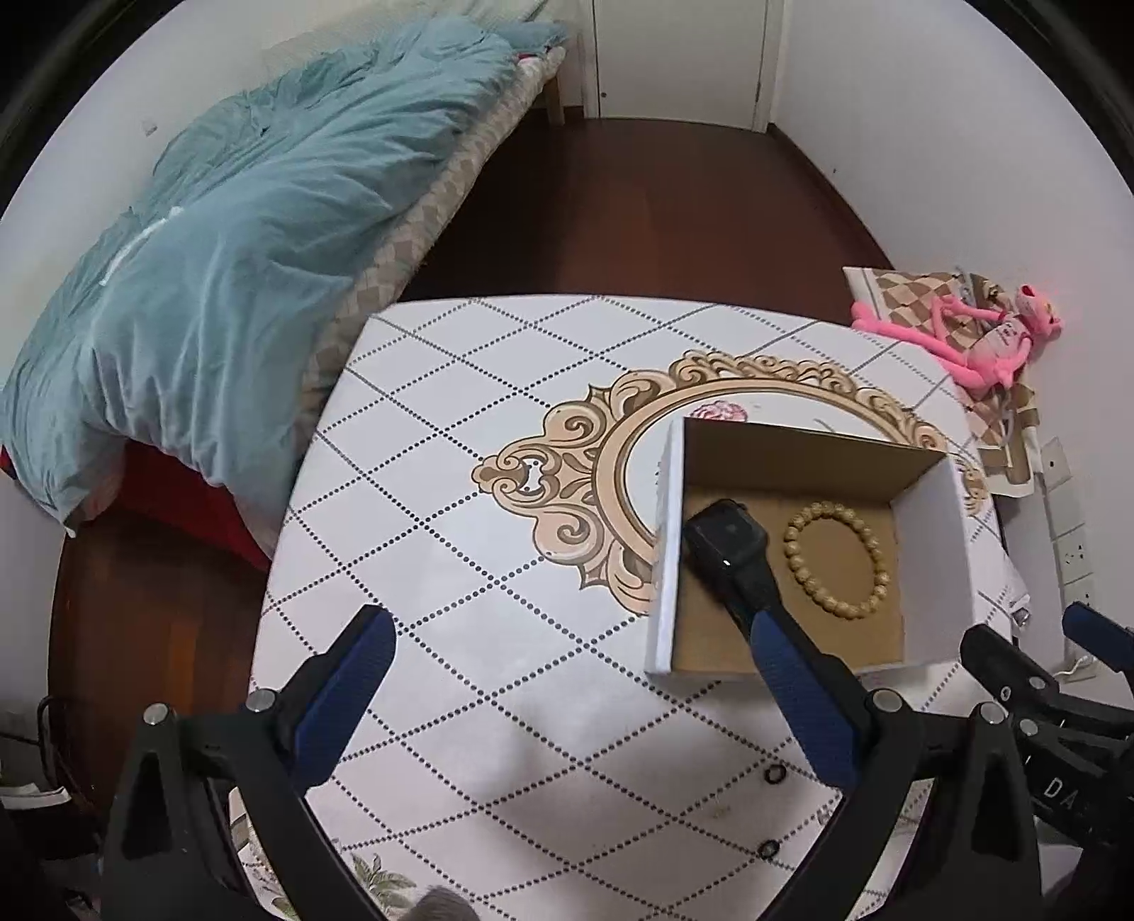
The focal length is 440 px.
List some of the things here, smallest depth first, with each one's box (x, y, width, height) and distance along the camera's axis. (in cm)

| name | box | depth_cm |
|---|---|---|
| black smartwatch | [683, 499, 99, 143] | 19.9 |
| white cardboard box | [646, 418, 328, 260] | 22.0 |
| beige bead bracelet | [784, 502, 107, 118] | 23.0 |

